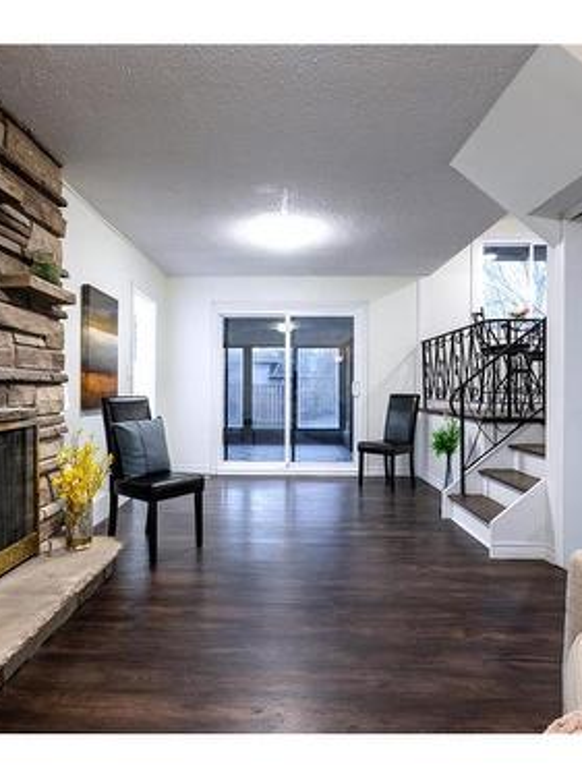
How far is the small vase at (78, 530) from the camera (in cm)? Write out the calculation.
Edges: (78, 506), (79, 550)
Physical span: about 24.3 cm
Span in pixels = sqrt((79 - 78)^2 + (550 - 506)^2) = 44 px
Focal length: about 560 px
Depth = focal length * physical span / span in pixels = 560 * 24.3 / 44 = 309.3 cm
